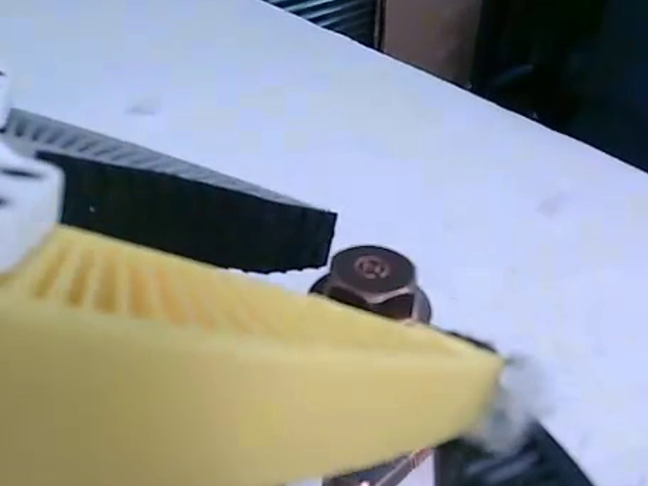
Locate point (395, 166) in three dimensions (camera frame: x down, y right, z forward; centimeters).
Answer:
(-4.8, 4.5, 39.9)

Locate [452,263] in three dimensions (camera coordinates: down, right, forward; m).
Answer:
(0.011, 0.067, 0.329)

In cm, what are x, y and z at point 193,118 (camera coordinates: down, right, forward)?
(-7.8, -8.0, 41.1)

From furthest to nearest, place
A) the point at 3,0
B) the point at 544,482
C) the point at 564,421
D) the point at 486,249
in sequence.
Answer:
the point at 3,0 > the point at 486,249 > the point at 564,421 > the point at 544,482

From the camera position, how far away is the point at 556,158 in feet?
1.439

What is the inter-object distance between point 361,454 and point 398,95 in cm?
42.8

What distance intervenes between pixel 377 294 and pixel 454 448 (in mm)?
30

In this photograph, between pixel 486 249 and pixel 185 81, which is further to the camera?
pixel 185 81

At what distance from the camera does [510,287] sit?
0.320 m

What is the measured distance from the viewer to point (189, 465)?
0.065 meters

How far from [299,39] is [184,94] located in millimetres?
145

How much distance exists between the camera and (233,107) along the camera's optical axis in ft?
1.405

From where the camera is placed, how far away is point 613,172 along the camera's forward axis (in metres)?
0.433

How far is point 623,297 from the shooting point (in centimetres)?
32.6

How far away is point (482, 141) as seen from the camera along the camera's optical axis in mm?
443

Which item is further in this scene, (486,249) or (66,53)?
(66,53)

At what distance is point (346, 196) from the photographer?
1.197 ft

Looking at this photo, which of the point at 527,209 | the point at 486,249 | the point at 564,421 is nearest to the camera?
the point at 564,421

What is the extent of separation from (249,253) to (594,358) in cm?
21.7

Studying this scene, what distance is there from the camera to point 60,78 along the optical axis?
16.74 inches

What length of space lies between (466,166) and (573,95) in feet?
0.481

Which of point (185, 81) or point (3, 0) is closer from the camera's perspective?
point (185, 81)
